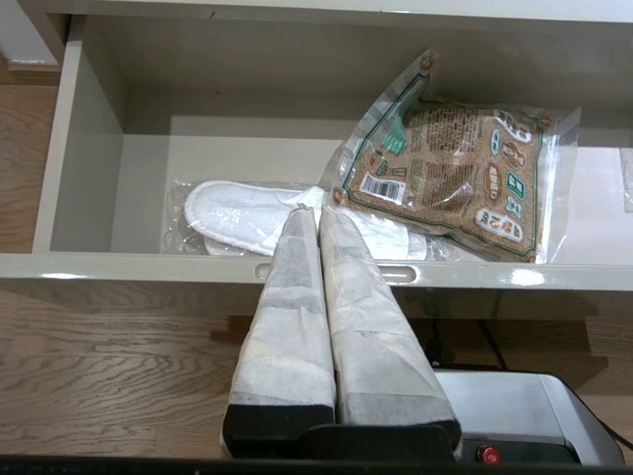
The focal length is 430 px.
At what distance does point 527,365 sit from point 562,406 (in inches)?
10.99

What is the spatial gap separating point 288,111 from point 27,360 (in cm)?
81.3

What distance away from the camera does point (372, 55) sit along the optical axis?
0.53 meters

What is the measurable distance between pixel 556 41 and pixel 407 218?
24.7cm

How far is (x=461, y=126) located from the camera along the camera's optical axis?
0.56 metres

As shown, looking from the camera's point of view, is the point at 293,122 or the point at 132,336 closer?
the point at 293,122

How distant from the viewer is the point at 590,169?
630mm

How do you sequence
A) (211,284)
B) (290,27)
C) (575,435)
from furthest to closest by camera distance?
(575,435) → (290,27) → (211,284)

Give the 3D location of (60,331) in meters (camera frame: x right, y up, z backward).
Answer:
(-0.584, -0.214, -0.919)

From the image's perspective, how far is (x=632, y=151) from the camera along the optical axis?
25.32 inches

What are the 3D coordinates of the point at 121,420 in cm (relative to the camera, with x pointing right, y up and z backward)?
(-42.6, -39.9, -88.9)

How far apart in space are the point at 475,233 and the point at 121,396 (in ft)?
2.62

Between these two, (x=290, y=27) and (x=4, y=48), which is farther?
(x=4, y=48)

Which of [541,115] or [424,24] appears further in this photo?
[541,115]

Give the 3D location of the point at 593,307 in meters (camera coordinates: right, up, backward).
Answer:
(0.283, -0.072, -0.462)

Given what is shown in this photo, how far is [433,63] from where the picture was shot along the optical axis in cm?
53.9

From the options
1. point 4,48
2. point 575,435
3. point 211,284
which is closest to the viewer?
point 211,284

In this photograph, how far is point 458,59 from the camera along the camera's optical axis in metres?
0.53

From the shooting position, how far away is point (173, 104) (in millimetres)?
607

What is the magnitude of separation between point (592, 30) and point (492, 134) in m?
0.15

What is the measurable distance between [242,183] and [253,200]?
0.115ft

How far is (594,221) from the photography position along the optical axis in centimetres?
61.2

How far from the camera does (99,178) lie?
20.55 inches
